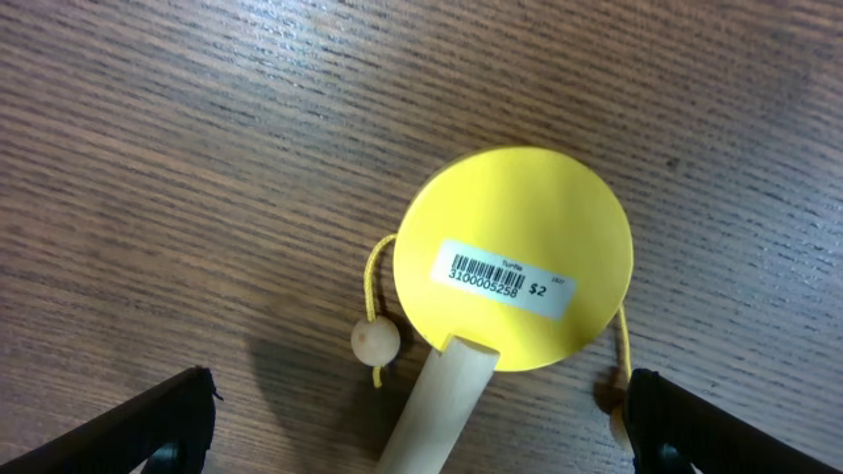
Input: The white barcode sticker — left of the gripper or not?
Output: No
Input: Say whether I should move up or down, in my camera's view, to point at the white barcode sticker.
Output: up
